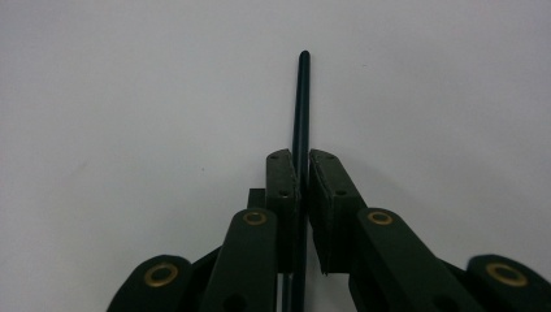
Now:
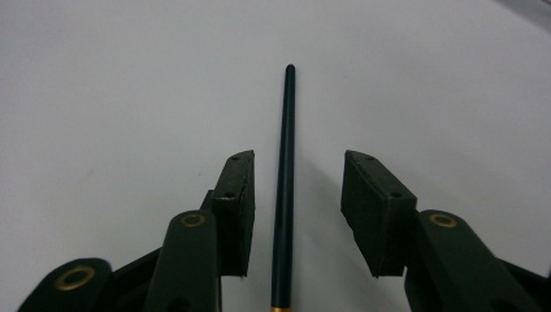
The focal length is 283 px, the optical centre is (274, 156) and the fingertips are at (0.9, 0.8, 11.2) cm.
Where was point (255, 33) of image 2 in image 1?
[265, 19]
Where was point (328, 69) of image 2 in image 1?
[344, 59]
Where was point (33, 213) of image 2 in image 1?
[23, 209]
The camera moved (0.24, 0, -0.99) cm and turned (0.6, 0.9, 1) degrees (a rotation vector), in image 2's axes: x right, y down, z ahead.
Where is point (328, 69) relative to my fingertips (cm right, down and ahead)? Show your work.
Same point in image 1: (344, 59)
Lens distortion: small
Without the rotation = (344, 59) rotated by (-0.6, -0.9, -1) degrees = (337, 61)
Disparity in x = 337 - 328 = 9 px, too small to triangulate
Estimated depth ≈ 14.2 cm
Right of the camera = (x - centre x) * depth / focal length = (328 - 274) * 14.2 / 283 = 2.7 cm
Down from the camera = (y - centre y) * depth / focal length = (69 - 156) * 14.2 / 283 = -4.4 cm
Offset = (right, down, depth) - fingertips = (2.7, -4.4, 14.2) - (0.9, 0.8, 11.2) = (1.8, -5.2, 3.0) cm
Between the fingers? no
